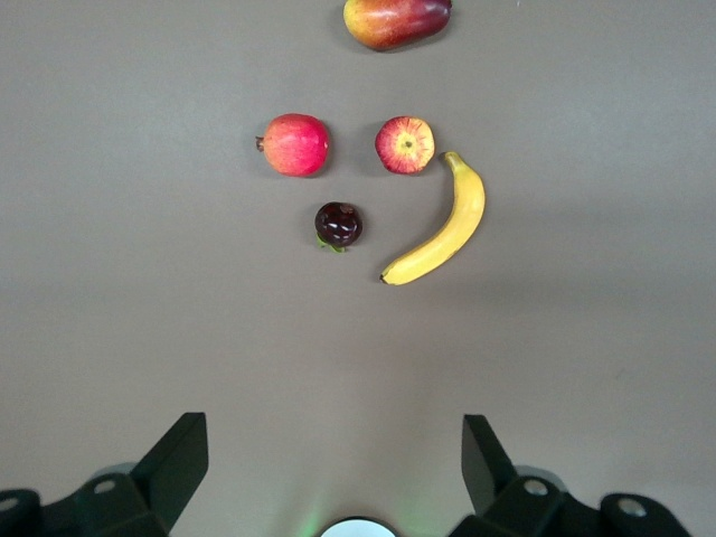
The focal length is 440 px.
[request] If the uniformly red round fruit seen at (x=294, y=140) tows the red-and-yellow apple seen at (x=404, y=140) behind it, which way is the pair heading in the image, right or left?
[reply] Left.
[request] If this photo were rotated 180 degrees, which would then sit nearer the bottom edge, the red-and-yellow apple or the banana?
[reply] The red-and-yellow apple.
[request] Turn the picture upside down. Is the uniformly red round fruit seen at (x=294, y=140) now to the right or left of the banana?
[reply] Right.
